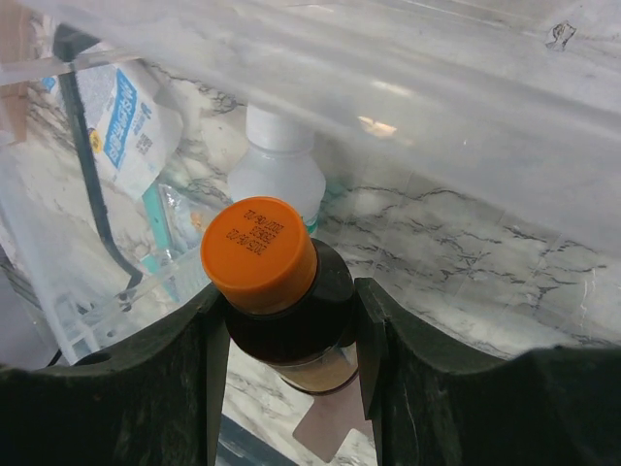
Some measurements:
distance from camera to the spot at pixel x=245, y=404 (inches) = 15.4
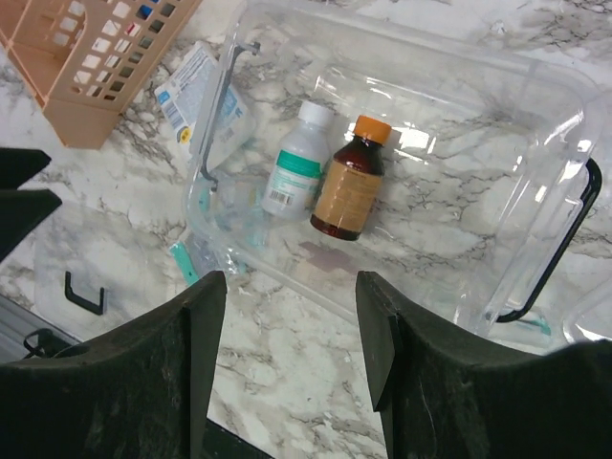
distance from camera to the spot at pixel x=313, y=245 (inches) = 14.4
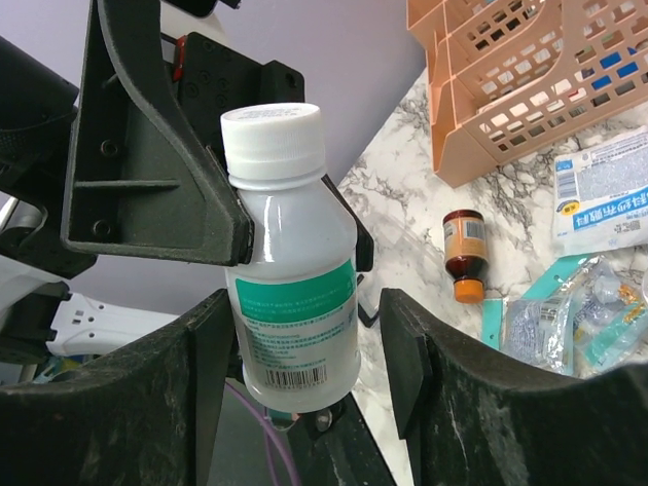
distance from camera to the spot at pixel x=436, y=330 (inches) = 3.9
